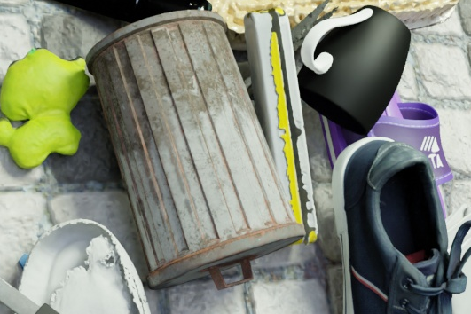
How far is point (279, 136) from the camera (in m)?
0.697
